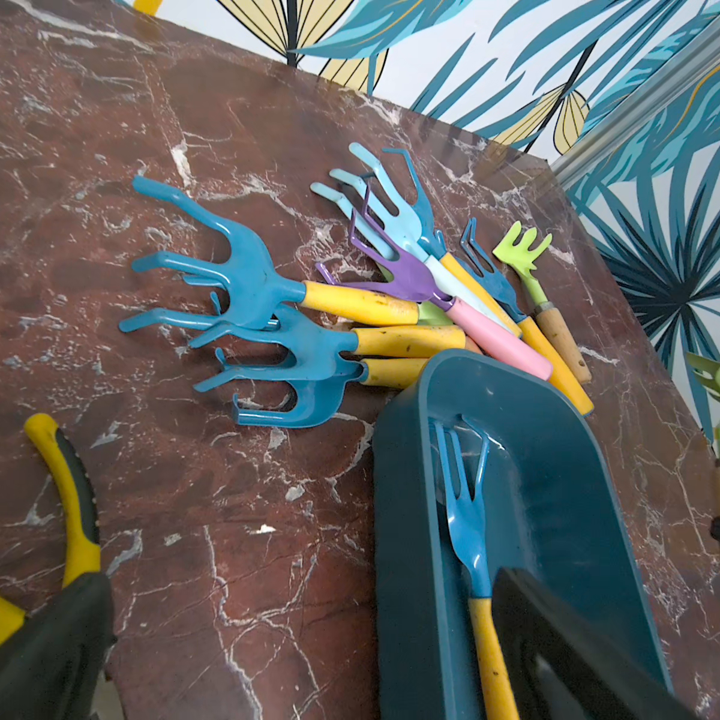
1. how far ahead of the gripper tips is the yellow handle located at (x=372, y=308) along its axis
0.222 meters
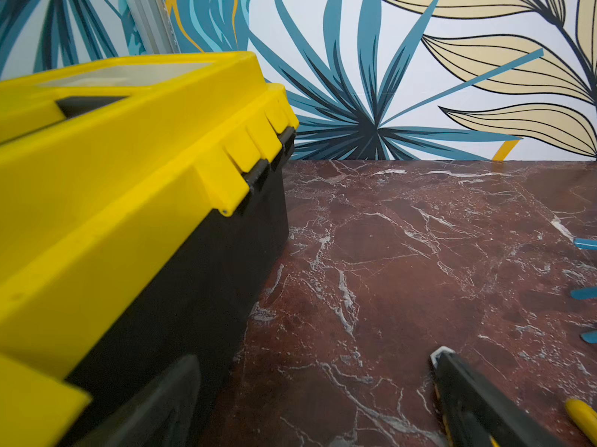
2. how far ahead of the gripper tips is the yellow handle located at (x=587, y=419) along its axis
0.022 meters
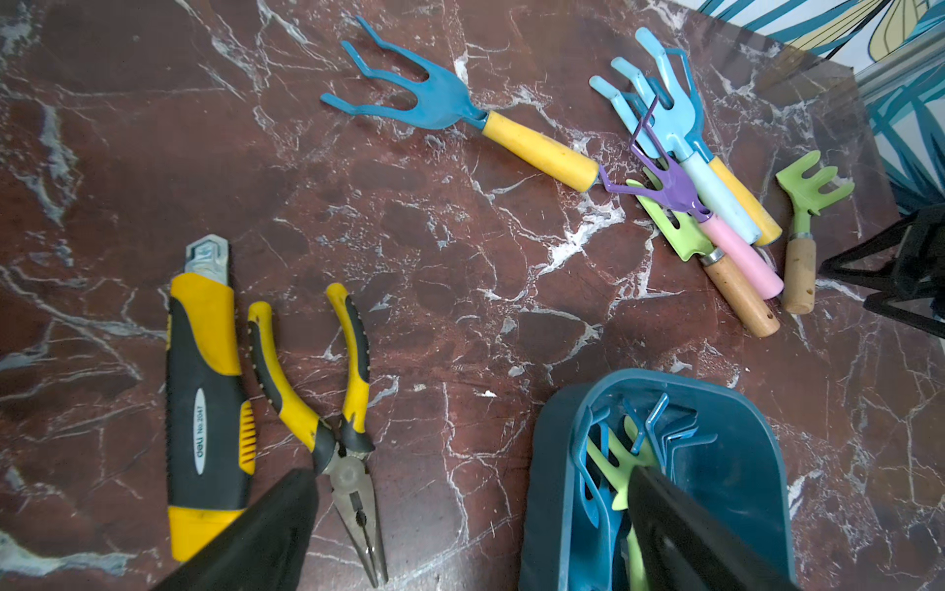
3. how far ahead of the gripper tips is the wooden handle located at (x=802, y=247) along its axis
0.274 meters
